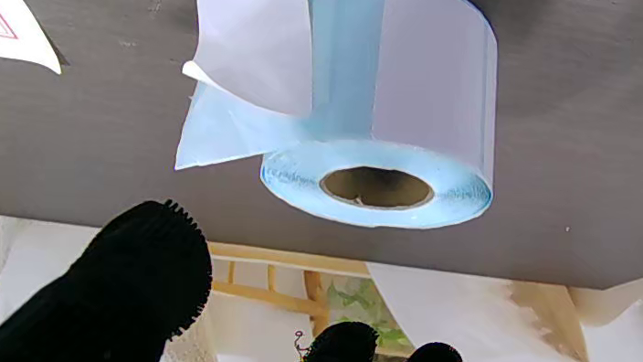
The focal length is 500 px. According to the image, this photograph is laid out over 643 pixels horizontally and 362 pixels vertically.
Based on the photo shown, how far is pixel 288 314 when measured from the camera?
1.596 ft

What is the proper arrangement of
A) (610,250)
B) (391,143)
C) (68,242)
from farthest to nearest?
(68,242), (610,250), (391,143)

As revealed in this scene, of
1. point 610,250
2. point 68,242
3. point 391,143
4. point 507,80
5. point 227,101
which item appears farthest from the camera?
point 68,242

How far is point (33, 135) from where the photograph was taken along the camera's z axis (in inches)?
13.33

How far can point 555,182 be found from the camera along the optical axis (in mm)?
298

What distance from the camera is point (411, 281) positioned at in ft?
1.665

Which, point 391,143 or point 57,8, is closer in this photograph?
point 391,143

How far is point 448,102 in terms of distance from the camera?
157mm

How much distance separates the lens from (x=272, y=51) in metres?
0.164

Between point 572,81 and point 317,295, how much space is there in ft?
1.147

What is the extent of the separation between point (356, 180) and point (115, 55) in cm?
13.0

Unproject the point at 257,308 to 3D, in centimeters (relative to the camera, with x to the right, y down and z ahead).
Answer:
(-6.1, 12.4, 48.7)

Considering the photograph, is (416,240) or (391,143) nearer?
(391,143)

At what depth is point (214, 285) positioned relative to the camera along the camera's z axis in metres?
0.498

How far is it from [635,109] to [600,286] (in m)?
0.341

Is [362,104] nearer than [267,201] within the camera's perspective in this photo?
Yes

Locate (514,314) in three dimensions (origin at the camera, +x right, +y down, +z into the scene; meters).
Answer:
(0.202, 0.139, 0.495)

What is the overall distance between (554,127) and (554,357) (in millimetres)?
333

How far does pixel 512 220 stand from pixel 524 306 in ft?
0.596

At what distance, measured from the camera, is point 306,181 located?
0.186 m

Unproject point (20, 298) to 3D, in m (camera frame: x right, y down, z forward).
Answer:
(-0.269, 0.107, 0.479)

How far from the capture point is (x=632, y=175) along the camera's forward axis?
277 mm

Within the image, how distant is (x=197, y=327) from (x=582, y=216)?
34.7cm
